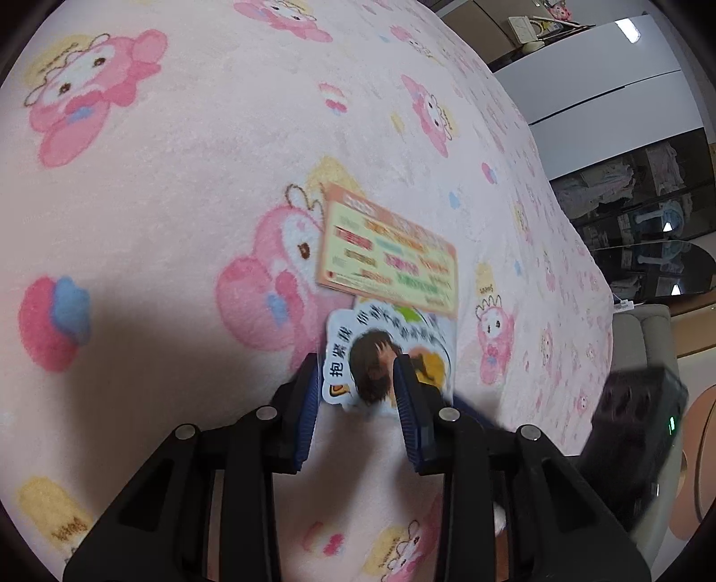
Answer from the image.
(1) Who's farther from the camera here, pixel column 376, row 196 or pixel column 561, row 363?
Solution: pixel column 561, row 363
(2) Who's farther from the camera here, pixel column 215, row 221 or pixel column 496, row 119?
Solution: pixel column 496, row 119
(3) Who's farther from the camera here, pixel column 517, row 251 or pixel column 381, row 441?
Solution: pixel column 517, row 251
